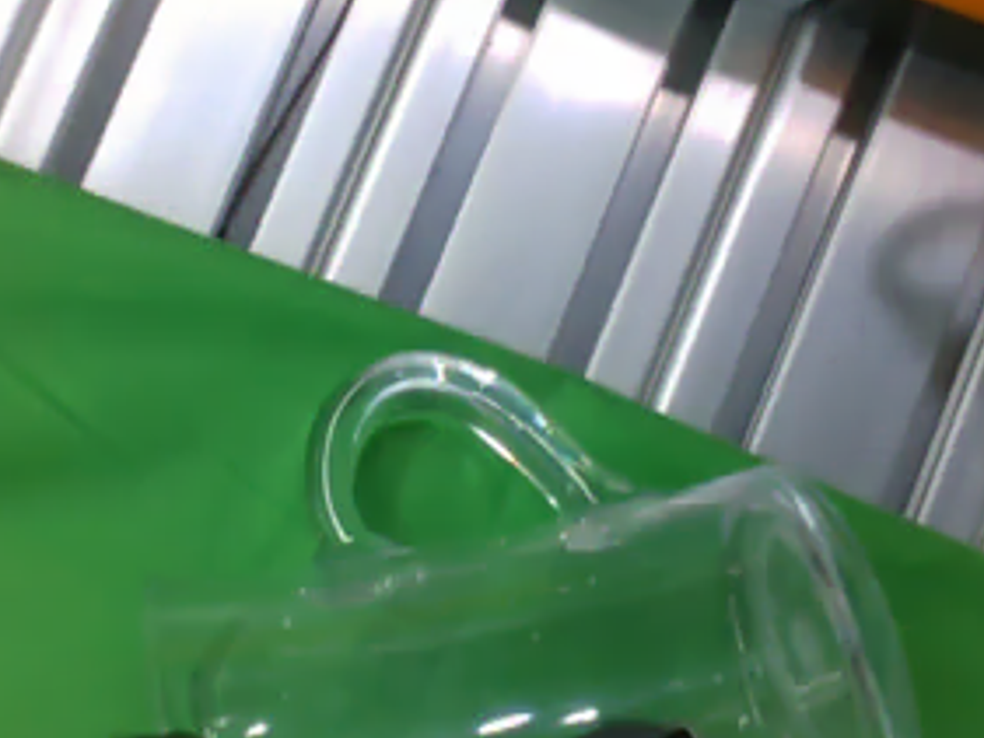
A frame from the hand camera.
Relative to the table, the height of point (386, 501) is 0 cm.
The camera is 35 cm above the table.
